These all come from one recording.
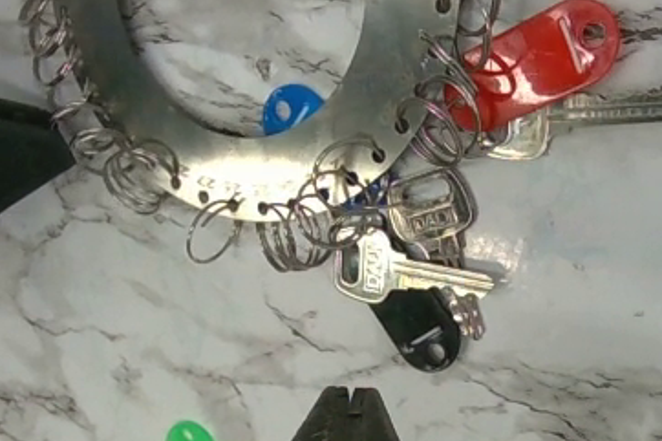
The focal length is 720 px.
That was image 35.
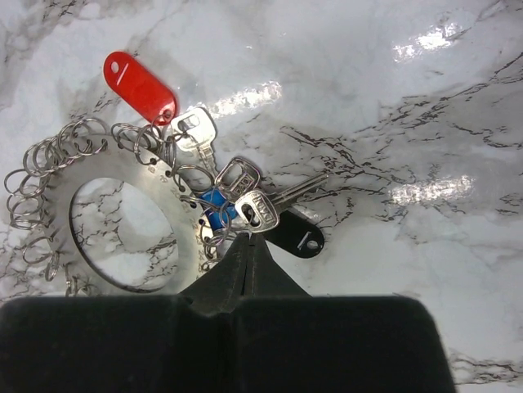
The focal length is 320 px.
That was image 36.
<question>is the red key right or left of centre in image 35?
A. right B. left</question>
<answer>A</answer>
